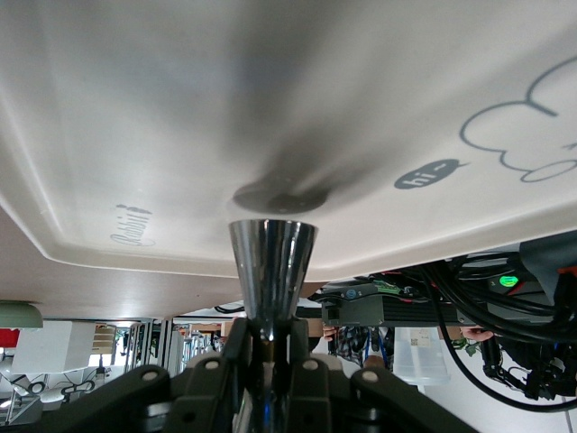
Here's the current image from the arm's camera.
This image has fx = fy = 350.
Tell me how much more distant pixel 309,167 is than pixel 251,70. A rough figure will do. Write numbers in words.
Five centimetres.
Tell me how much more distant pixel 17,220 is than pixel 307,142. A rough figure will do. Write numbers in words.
Three centimetres.
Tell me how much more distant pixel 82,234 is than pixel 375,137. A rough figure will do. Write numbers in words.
Ten centimetres.
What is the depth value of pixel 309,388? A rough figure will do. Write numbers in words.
Ten centimetres.
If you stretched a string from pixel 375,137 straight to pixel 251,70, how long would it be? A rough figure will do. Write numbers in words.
Five centimetres.
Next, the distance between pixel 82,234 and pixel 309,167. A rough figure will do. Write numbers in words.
Sixteen centimetres.
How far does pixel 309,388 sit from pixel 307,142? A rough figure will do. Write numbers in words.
Seven centimetres.
